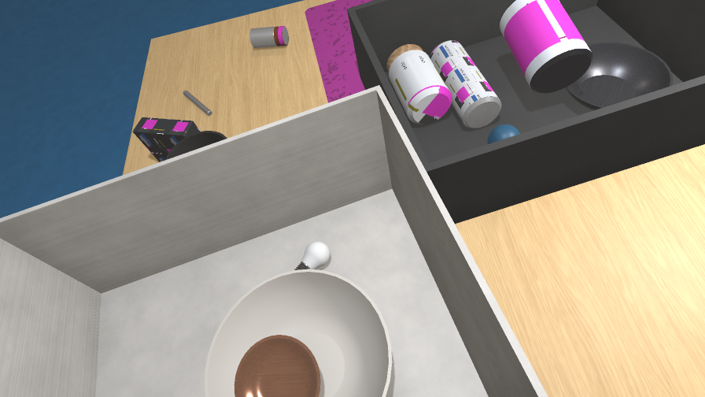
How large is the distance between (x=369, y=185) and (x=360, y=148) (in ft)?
0.232

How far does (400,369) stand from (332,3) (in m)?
0.670

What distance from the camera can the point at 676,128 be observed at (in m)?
0.455

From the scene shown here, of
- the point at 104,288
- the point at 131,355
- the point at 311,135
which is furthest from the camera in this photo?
the point at 104,288

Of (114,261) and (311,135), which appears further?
(114,261)

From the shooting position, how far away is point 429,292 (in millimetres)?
455

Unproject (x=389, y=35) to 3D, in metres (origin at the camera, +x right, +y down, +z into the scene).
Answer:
(0.053, -0.237, 0.612)

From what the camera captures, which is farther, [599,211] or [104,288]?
[104,288]

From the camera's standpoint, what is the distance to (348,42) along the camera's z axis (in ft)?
2.382

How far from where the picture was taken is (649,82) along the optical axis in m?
0.544

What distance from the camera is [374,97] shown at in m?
0.408

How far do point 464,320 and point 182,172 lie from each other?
300 mm

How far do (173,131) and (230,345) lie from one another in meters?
0.301

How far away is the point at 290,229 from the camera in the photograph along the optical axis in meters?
0.531

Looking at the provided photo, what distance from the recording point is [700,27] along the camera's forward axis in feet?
1.656

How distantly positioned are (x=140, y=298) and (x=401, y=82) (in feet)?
1.423

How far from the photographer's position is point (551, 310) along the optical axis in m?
0.426

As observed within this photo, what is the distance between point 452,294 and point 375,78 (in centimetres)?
27.2

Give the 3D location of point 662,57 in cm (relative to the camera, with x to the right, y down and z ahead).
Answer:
(42.3, -19.3, 57.1)

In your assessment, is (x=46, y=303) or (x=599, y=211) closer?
(x=46, y=303)

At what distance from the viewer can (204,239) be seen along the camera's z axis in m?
0.503

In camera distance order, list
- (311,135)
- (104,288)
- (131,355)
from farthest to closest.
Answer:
(104,288), (131,355), (311,135)

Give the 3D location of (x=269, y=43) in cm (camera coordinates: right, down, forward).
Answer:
(-14.6, -27.3, 73.9)
